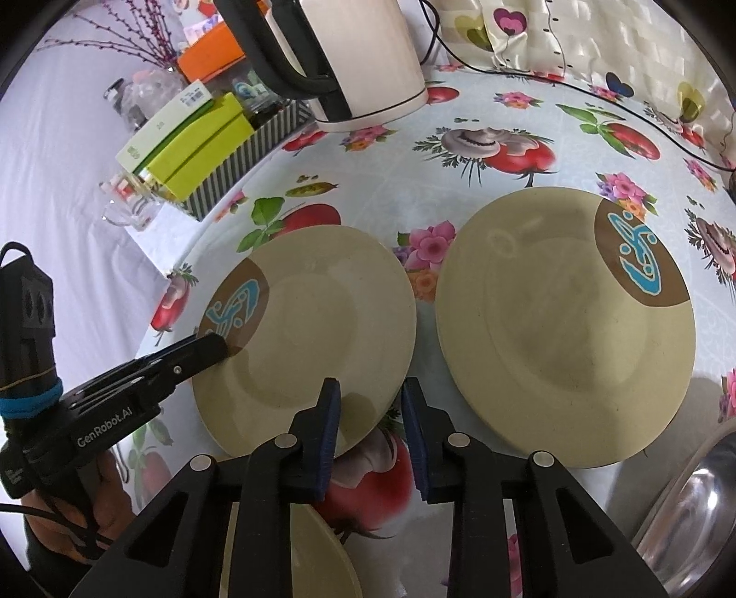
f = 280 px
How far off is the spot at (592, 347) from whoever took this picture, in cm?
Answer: 10.5 centimeters
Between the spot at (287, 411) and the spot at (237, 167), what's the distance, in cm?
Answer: 31.0 centimeters
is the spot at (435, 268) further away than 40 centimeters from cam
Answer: no
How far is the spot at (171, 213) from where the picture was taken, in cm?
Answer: 37.2 centimeters
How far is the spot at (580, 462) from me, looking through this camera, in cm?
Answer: 7.8 centimeters
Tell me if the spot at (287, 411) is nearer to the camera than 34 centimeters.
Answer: yes
